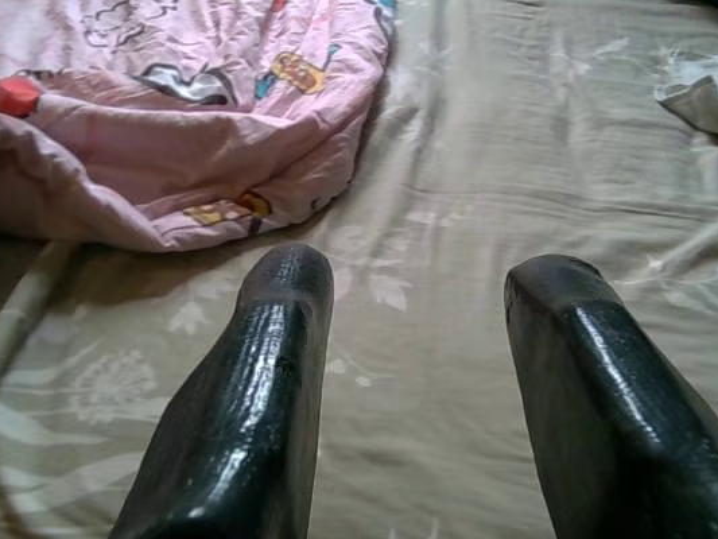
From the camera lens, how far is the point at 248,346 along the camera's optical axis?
0.067 m

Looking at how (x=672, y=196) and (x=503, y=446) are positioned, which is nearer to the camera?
(x=503, y=446)

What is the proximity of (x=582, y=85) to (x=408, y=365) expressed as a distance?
47.2 centimetres

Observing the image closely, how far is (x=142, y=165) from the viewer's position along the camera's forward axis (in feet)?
1.608

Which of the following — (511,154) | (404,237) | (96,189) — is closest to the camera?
(96,189)

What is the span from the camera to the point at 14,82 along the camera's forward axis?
1.656ft

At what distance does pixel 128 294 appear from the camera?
1.496 ft

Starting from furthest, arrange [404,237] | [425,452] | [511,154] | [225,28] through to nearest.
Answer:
[225,28] > [511,154] > [404,237] > [425,452]

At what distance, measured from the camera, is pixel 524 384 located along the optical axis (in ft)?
0.312

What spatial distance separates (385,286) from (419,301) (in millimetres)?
32

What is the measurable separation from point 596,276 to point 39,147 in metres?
0.455

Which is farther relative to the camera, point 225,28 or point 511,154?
point 225,28

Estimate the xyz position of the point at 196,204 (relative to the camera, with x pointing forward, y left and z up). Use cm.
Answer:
(49.2, 14.8, 5.9)

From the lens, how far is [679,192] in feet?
1.800

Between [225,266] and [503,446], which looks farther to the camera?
[225,266]

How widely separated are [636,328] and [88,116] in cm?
51.7

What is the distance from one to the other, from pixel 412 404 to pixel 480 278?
0.137 meters

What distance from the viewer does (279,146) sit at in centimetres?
49.8

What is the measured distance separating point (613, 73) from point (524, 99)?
145 millimetres

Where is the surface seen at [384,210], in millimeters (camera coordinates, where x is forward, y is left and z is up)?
(524, -24, 57)

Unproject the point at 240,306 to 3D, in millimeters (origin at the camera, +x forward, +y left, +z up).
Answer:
(80, 18, -5)

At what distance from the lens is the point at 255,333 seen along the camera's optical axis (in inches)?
2.72

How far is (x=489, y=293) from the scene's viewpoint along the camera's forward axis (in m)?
0.462
